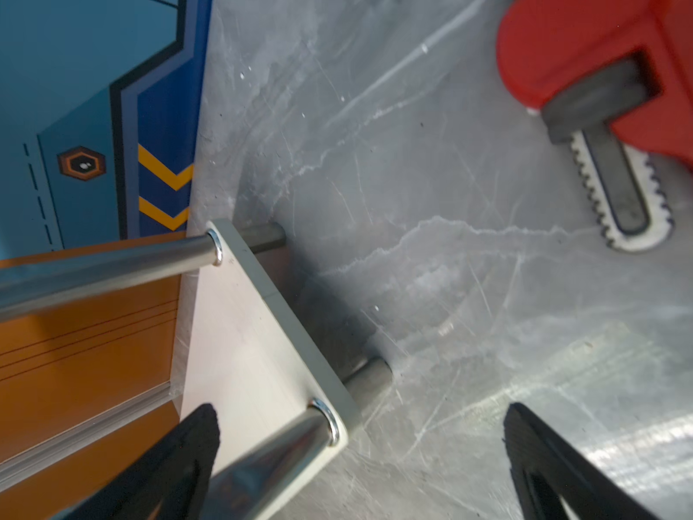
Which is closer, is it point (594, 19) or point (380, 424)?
point (594, 19)

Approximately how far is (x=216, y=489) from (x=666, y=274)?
0.727ft

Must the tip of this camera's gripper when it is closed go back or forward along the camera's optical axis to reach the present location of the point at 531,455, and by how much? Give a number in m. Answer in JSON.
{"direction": "back", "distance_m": 0.017}

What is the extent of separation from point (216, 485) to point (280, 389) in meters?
0.08

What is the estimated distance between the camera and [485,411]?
0.19m

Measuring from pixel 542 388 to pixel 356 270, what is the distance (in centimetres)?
14.2

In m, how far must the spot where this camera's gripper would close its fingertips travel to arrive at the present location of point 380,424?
0.19

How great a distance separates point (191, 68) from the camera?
1.219 feet

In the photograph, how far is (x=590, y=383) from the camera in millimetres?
142

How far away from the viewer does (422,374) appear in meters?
0.21

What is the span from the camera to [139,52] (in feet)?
1.09

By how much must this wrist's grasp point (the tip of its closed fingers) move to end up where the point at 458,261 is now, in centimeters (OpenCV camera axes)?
(6.4, -4.8, 8.1)

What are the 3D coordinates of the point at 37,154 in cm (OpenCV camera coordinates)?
(-34.9, -11.2, 34.5)

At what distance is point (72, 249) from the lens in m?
0.45

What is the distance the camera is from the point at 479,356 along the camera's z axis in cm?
18.1

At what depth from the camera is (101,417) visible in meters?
0.82

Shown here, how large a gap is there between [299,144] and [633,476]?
289 millimetres

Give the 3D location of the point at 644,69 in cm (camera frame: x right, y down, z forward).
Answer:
(10.2, -6.1, 9.3)

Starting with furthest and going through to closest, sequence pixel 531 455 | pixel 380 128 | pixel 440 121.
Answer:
1. pixel 380 128
2. pixel 440 121
3. pixel 531 455

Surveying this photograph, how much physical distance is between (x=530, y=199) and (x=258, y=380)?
0.24 metres

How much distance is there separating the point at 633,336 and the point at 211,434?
17.7 centimetres

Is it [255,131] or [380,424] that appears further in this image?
[255,131]

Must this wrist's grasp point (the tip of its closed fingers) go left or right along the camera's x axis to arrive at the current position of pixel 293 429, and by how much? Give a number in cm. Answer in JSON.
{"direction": "left", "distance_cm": 3.7}

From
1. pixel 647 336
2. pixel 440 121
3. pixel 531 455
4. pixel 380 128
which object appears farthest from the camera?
pixel 380 128

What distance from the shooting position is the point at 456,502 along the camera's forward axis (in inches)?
8.64

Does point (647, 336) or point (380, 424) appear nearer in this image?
point (647, 336)

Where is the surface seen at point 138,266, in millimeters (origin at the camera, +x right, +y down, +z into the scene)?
(-150, 4, 220)
